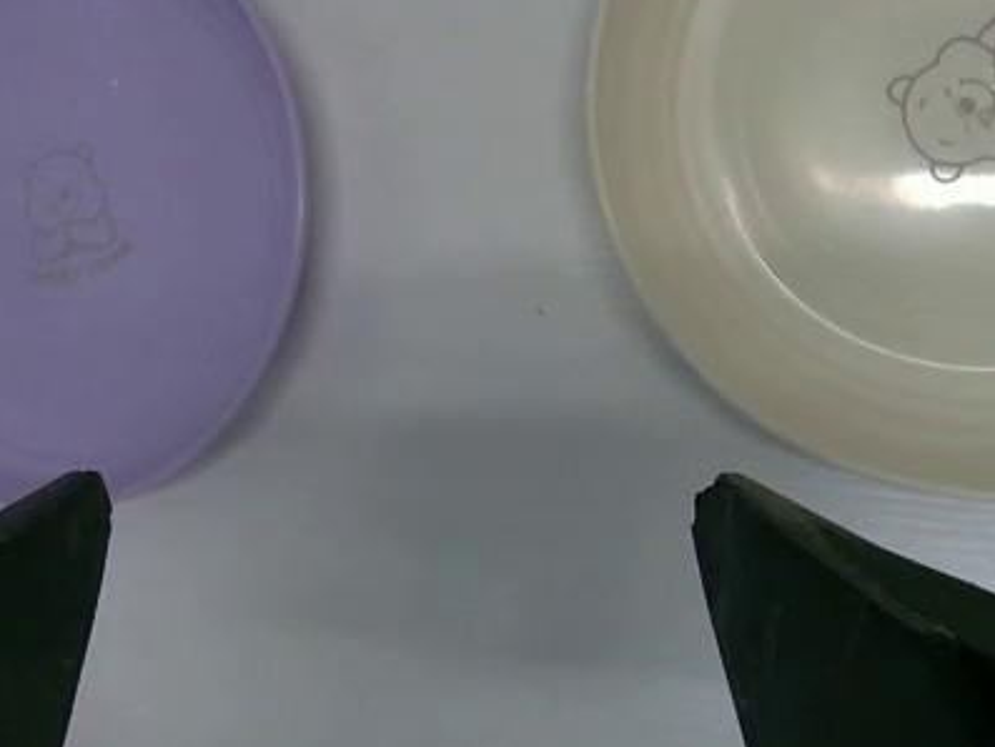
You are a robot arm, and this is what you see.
**With the camera turning leftward, would whatever is at the centre of the current view leave the shot later or earlier than the cream plate at (896, 86)?
[A] earlier
[B] later**
[B] later

**Suppose the planner flips the frame vertically. Which side, right or left, holds the purple plate at (43, 189)?
[A] left
[B] right**
[A] left

**To centre the purple plate at (43, 189) by trimming the frame, which side should I trim, left or right?
[A] right
[B] left**
[A] right

